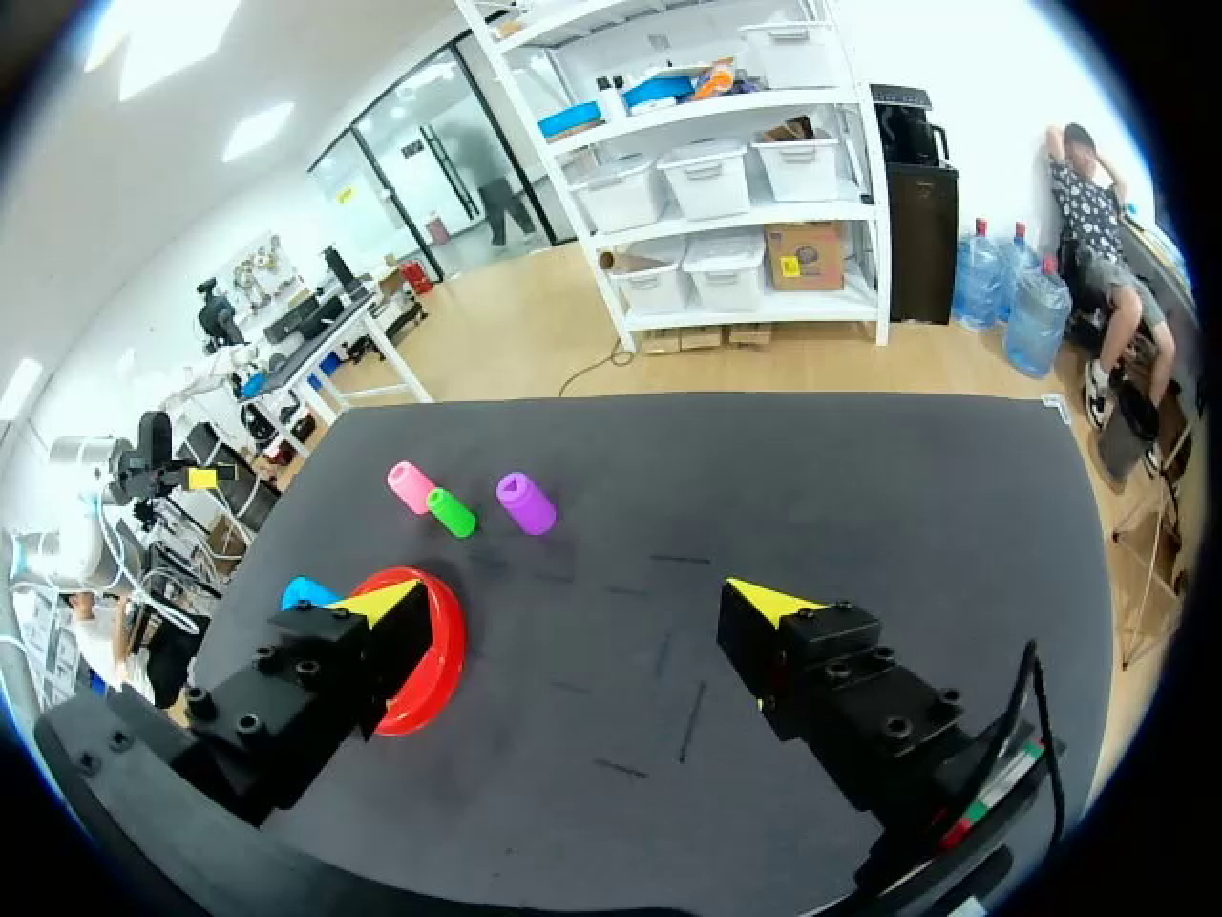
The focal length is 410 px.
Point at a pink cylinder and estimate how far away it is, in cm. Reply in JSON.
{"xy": [405, 478], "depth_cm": 41.2}
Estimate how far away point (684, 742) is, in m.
0.199
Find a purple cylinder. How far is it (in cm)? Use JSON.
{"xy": [520, 495], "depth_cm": 33.0}
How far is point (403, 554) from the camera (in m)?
0.412
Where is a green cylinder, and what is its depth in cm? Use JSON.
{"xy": [451, 514], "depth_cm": 37.1}
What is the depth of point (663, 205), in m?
1.277
